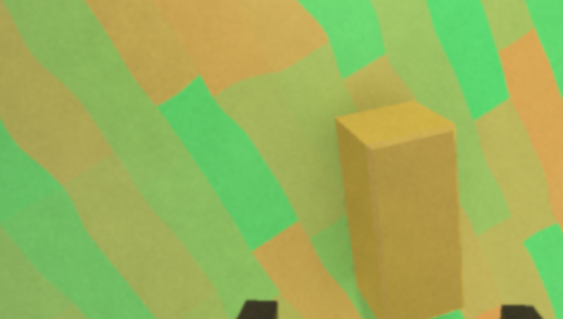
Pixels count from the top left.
the point at (x=415, y=67) camera depth (inches): 7.1
the block at (x=403, y=211) observed depth (inches): 6.4
the point at (x=115, y=224) distance from viewpoint (inches): 7.0
the block at (x=403, y=211) to the point at (x=467, y=212) dist (inches): 2.1
camera range to the point at (x=39, y=262) (inches): 6.9
the point at (x=100, y=309) z distance from camera (inches): 7.3
camera depth of the point at (x=467, y=212) (inches): 8.0
the point at (x=39, y=262) → the point at (x=415, y=67) length (inches): 5.0
